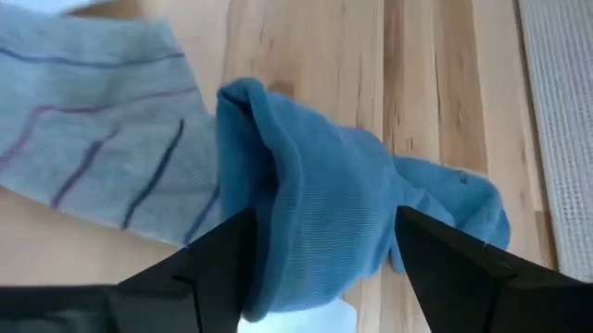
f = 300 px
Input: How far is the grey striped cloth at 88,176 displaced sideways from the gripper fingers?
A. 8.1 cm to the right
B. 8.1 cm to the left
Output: B.
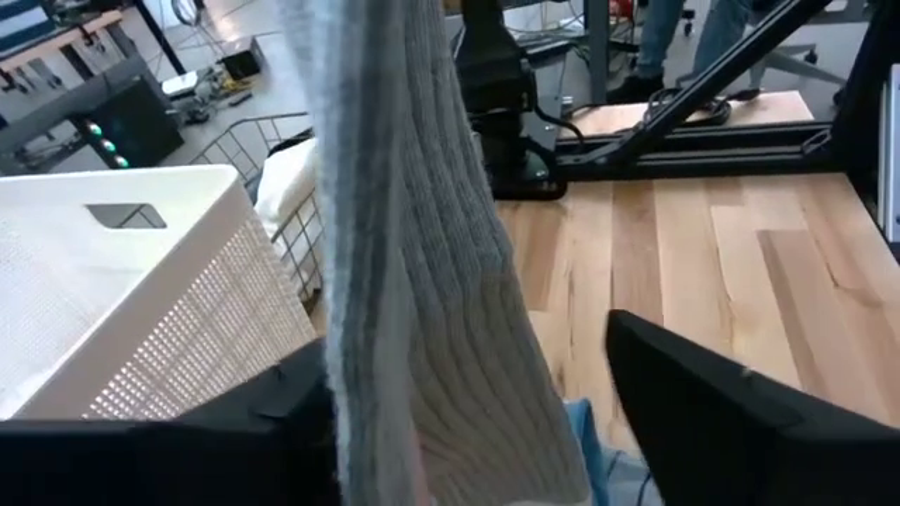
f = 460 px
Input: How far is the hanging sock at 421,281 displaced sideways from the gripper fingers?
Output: 1.6 cm to the left
